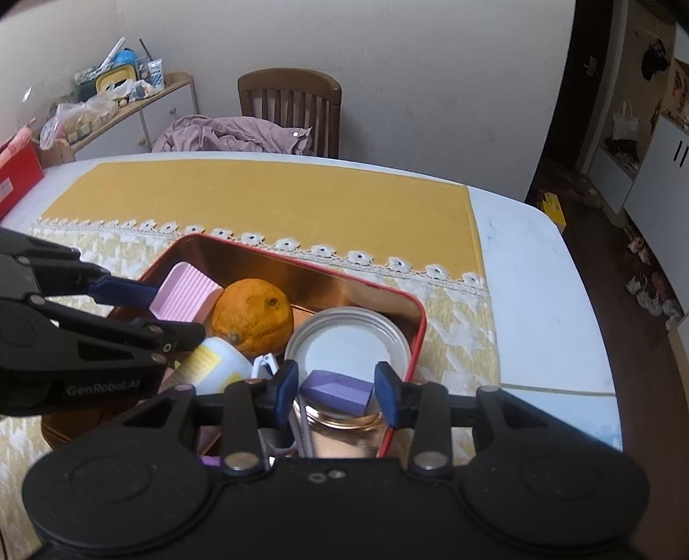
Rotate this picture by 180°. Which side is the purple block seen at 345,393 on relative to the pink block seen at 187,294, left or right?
left
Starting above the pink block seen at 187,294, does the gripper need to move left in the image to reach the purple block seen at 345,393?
no
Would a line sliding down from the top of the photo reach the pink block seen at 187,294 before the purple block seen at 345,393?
yes
